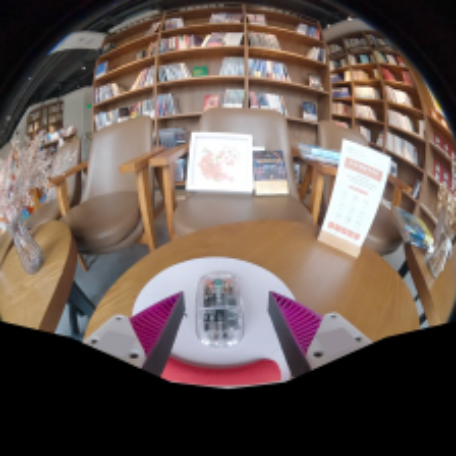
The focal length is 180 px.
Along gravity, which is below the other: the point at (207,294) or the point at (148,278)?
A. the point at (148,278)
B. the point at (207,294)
A
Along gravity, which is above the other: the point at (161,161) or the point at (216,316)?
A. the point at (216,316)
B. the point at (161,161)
B
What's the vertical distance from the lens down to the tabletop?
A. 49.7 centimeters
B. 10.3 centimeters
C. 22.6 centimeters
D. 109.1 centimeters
C
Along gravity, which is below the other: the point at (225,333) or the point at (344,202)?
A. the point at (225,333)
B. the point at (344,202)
A
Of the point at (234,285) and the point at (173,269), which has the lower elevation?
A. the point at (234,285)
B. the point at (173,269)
B
